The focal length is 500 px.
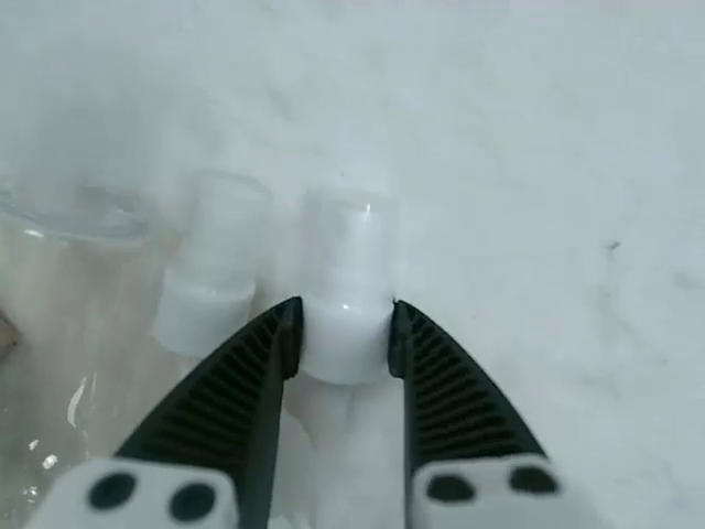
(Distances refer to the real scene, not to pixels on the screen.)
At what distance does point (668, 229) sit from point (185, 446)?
0.378 ft

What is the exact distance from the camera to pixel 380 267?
0.128 metres

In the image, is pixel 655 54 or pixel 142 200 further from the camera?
pixel 142 200

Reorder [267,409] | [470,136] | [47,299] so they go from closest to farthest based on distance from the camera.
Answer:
1. [267,409]
2. [470,136]
3. [47,299]

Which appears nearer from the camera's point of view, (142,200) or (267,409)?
(267,409)

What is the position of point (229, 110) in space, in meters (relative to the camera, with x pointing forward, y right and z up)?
(0.131, -0.035, 0.041)

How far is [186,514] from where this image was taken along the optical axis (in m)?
0.073

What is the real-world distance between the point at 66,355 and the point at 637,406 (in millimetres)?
162

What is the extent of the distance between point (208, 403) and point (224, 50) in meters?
0.089

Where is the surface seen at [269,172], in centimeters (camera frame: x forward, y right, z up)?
(13.2, -2.5, 2.5)

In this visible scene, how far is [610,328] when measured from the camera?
125 mm

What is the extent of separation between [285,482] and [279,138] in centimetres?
10.1

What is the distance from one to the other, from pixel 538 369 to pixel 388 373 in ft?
0.128

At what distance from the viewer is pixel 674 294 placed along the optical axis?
0.121 meters

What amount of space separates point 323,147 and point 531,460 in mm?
87

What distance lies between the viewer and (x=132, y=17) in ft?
0.431

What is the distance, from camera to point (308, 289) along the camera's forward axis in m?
0.131

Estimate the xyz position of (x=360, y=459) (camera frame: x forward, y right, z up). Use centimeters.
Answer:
(14.4, -0.1, -5.6)

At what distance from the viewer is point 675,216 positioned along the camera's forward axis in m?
0.118

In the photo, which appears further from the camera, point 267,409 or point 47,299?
point 47,299

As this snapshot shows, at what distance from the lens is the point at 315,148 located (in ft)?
0.424

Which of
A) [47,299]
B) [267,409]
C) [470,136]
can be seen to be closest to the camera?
[267,409]

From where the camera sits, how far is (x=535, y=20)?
11.5 centimetres
